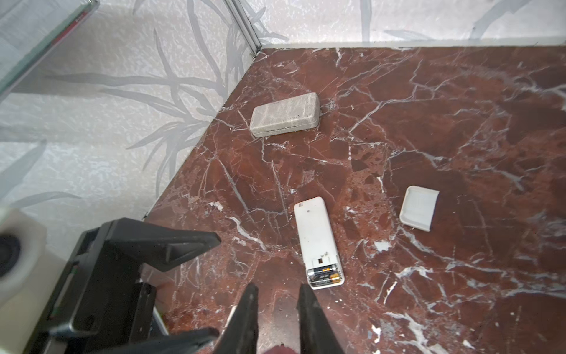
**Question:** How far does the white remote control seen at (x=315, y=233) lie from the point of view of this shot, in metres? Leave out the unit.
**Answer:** 0.322

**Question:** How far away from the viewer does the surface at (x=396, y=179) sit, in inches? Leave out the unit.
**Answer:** 12.5

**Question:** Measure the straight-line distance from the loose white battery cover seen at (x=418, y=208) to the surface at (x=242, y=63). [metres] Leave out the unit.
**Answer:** 0.695

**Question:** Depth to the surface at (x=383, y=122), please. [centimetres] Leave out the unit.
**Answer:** 36.6

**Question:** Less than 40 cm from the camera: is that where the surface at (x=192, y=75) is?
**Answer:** no

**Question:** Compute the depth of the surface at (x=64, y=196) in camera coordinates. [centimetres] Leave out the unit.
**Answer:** 50.2

